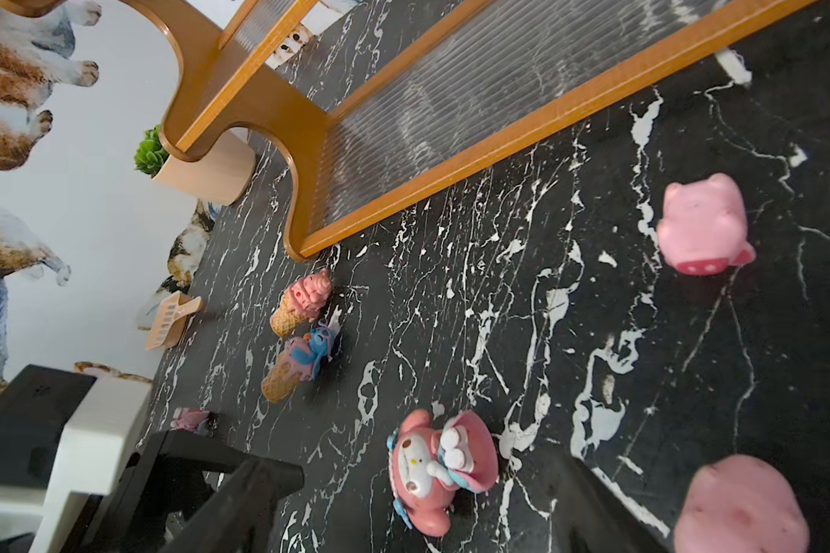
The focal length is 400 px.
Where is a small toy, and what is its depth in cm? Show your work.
Pixel: (701, 229)
Edge pixels: (691, 183), (713, 274)
Size in the image = sqrt((713 - 691)^2 + (274 - 183)^2) = 94 px
True size ≈ 3.9 cm
Distance from the camera = focal length * true size / size in the image = 400 * 3.9 / 94 = 16.6 cm
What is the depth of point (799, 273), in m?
0.16
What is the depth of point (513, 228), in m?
0.27
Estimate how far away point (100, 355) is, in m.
0.68
